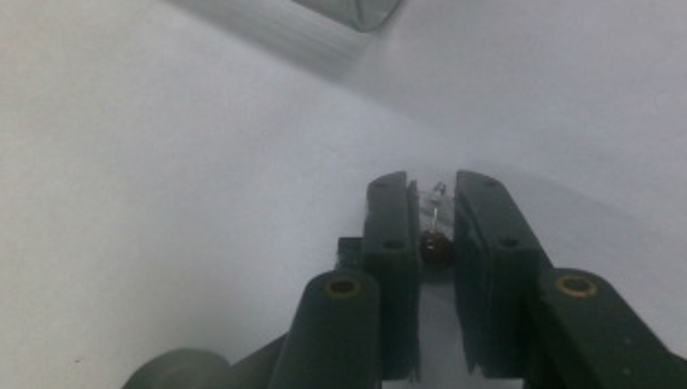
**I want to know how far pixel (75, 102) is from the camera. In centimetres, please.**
That's 14.0 cm.

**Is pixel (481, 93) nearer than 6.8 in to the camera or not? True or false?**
True

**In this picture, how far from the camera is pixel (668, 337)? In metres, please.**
Approximately 0.099 m.

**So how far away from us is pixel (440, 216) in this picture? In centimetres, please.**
Depth: 9.4 cm.

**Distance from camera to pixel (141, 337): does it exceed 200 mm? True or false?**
False

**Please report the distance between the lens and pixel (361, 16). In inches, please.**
Its depth is about 4.6 in.

